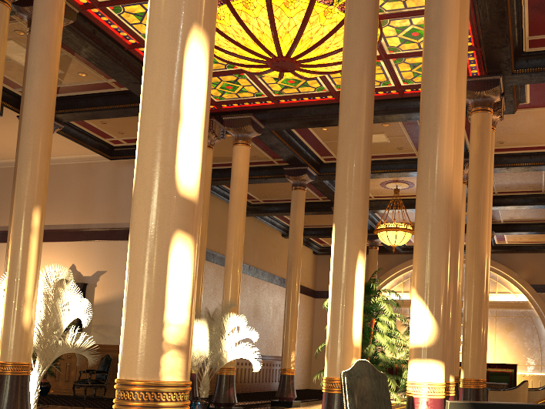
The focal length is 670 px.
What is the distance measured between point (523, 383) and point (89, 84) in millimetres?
10648

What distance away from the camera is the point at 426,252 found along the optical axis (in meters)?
6.20

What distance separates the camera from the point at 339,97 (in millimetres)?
13256

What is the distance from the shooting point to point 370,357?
21.9 ft

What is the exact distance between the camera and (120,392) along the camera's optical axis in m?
3.18

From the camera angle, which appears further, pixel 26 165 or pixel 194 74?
pixel 26 165

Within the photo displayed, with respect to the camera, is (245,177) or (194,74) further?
(245,177)

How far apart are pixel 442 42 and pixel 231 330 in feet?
24.4

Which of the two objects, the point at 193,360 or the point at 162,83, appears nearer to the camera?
the point at 162,83

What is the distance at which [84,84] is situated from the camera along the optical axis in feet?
44.6

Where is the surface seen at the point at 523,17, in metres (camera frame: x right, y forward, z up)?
(3.63, 10.00, 2.70)

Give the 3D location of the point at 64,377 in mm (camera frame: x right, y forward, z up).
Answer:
(-5311, 17300, -4471)

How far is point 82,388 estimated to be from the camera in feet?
55.8

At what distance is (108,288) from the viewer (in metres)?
17.4

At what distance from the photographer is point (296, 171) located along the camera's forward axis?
16815 mm

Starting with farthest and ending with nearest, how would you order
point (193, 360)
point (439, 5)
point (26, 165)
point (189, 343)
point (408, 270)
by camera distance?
1. point (408, 270)
2. point (193, 360)
3. point (26, 165)
4. point (439, 5)
5. point (189, 343)

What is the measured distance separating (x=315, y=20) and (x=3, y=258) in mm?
12690

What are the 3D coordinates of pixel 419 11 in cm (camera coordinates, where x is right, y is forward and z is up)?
(209, 1005, 274)

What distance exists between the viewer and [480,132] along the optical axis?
36.5 ft

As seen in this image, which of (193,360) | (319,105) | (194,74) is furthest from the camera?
(319,105)

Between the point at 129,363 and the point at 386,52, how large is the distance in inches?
361

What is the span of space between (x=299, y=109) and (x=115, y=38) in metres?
3.91

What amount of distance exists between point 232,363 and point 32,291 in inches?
221
